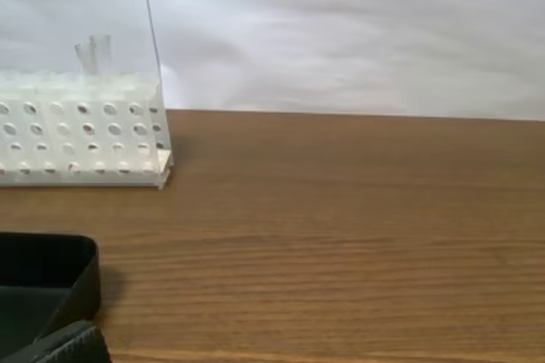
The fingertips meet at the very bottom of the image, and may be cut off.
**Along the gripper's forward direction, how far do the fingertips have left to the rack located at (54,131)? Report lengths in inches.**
13.1 inches.

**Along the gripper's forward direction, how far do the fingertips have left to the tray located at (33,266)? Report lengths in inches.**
7.7 inches.

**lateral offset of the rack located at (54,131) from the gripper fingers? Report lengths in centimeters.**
26.2 centimeters left.

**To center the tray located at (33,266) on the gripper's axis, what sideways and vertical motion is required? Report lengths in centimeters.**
21.6 centimeters left / 12.2 centimeters down.

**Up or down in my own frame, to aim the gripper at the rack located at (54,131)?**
Down.

